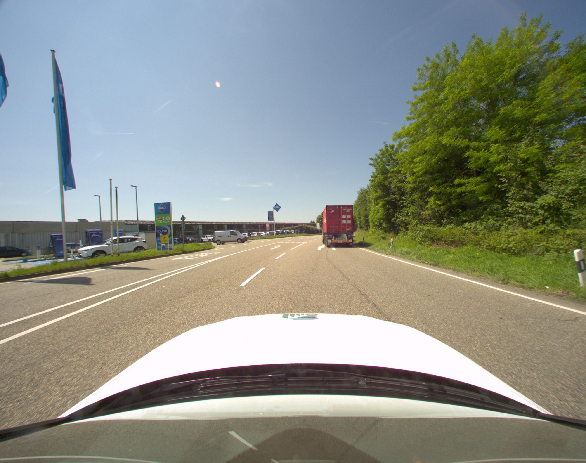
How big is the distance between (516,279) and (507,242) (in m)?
4.25

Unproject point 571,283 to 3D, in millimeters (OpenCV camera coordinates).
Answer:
(6074, 1159, 4859)

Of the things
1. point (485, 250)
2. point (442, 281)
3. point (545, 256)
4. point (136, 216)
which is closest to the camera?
point (442, 281)

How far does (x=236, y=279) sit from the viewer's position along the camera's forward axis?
6.94 meters

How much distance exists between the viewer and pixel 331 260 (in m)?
11.4

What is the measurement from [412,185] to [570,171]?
34.9ft

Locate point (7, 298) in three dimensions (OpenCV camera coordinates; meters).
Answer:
(-6.83, 1.58, 5.17)

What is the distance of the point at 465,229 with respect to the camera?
498 inches

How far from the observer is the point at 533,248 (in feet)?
26.3

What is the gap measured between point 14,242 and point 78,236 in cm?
634

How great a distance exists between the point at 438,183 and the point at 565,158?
253 inches

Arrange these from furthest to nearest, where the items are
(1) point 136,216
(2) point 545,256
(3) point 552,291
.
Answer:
(1) point 136,216
(2) point 545,256
(3) point 552,291

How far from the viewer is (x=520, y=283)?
5.70 m

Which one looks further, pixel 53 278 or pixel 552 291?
pixel 53 278

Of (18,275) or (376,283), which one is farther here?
(18,275)

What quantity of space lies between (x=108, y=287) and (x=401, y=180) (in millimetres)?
20638

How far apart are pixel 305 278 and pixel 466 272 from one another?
542cm

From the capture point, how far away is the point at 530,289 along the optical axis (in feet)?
17.6

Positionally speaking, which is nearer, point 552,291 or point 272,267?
point 552,291

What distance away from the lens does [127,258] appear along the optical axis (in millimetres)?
11869

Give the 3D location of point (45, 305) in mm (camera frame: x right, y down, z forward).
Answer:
(-5273, 1560, 4597)

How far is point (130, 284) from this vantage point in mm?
6461

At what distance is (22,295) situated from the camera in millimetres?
5404
